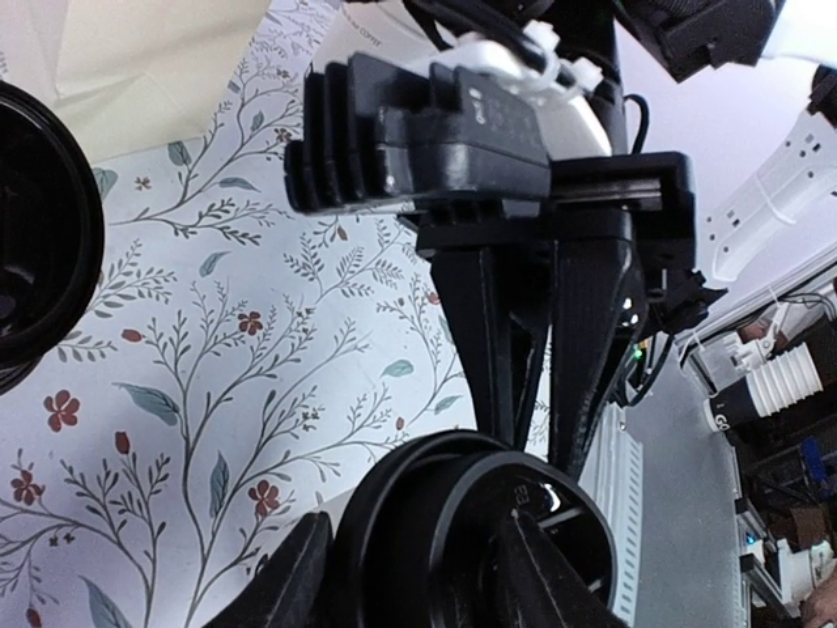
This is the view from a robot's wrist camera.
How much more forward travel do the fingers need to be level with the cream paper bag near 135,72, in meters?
Around 0.136 m forward.

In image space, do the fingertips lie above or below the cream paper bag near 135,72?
The fingertips appear below the cream paper bag near 135,72 in the photo.

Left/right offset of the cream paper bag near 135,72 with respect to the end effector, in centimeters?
Best guess: 13.6 cm to the left.

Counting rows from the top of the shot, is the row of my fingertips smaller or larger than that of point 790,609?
The row number is smaller for the fingertips.

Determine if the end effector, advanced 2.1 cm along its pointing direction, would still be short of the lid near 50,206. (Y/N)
Y

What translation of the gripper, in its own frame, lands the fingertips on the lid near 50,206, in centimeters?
You'd move 12.0 cm to the left, 7.0 cm up and 5.1 cm forward.

